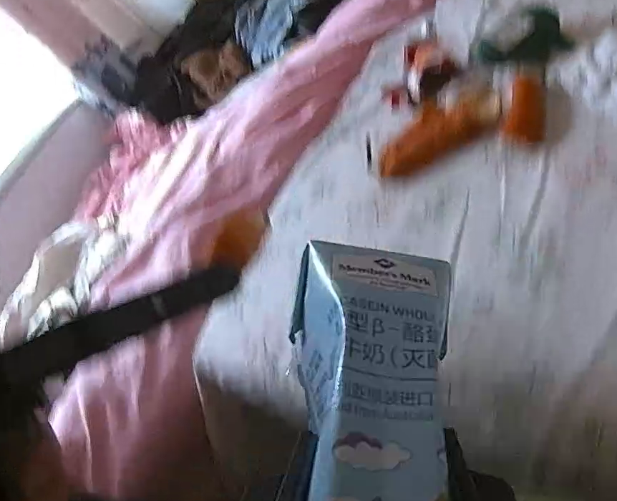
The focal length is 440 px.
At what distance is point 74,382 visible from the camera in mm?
437

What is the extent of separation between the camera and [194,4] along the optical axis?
1397 millimetres

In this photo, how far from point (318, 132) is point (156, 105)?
1032 mm

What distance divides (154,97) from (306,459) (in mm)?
1421

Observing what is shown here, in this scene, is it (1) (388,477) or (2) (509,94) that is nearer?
(1) (388,477)

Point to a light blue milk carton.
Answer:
(378, 429)

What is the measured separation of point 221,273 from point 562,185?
0.16 metres

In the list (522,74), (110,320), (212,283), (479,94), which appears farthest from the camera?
(479,94)

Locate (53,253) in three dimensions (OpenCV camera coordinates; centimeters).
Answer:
(-55.8, -2.1, 84.8)

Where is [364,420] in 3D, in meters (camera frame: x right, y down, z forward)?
(0.012, 0.037, 0.090)

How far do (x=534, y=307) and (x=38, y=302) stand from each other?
948 mm

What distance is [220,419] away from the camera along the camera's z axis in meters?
0.34

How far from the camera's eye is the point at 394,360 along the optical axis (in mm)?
100

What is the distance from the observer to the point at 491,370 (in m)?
0.15

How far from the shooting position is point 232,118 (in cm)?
65.0

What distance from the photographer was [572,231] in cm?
16.2

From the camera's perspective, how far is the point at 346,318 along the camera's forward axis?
107 millimetres

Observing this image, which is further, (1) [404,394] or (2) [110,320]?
(2) [110,320]
